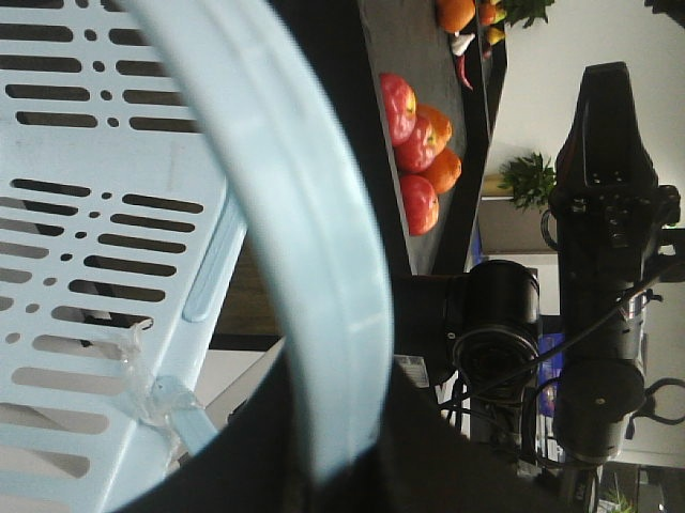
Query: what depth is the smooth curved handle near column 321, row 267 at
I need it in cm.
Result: approximately 6.9 cm
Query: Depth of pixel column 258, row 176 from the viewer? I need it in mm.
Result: approximately 66 mm
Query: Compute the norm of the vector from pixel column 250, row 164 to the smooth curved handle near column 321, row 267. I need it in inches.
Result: approximately 0.6 in
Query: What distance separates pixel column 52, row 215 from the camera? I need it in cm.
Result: approximately 30.1 cm
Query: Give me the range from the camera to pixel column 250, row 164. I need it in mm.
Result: approximately 65 mm
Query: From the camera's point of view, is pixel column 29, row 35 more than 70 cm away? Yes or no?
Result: no
